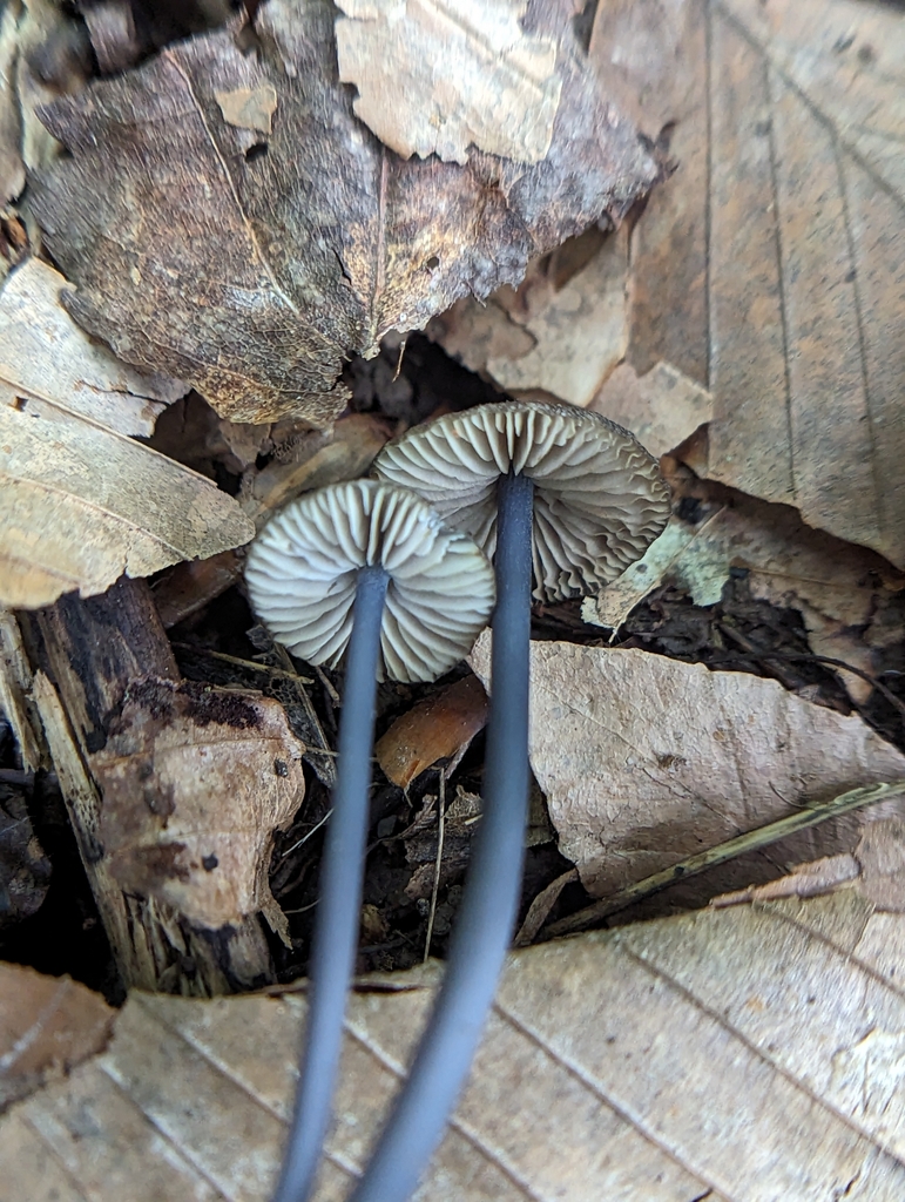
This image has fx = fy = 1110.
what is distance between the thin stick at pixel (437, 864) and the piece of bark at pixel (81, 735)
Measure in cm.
About 3.2 cm

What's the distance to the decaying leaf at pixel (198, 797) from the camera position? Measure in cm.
About 9.0 cm

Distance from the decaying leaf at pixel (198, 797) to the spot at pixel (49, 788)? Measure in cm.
About 1.6 cm

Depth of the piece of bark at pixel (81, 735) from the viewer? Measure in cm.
About 9.3 cm

